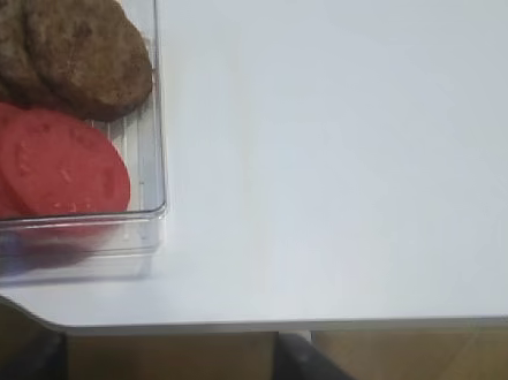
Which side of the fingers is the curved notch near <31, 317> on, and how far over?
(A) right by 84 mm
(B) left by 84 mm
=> B
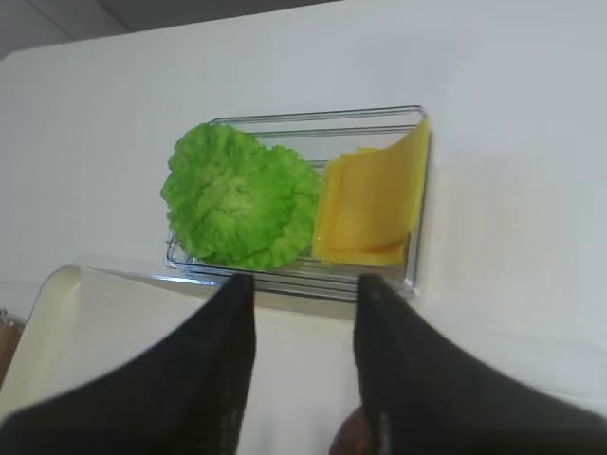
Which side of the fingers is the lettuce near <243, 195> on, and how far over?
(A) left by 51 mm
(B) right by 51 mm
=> A
